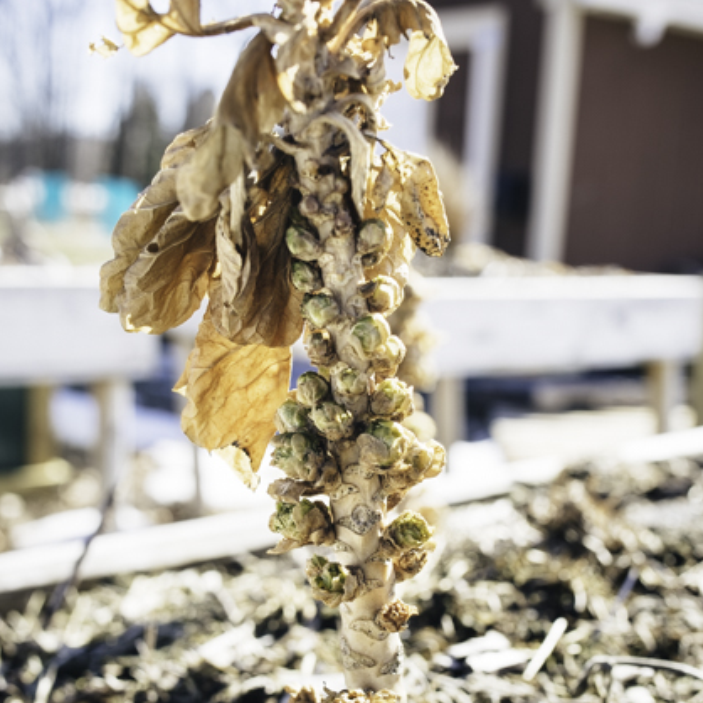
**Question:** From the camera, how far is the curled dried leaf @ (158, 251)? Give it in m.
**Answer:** I'd estimate 0.616m.

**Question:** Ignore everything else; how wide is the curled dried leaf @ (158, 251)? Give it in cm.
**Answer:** I'd put it at 4.9cm.

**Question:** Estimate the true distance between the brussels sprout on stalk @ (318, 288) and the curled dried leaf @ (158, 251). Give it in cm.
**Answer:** Around 7.9cm.

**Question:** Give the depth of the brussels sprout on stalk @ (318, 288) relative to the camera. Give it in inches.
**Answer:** 24.0in or so.

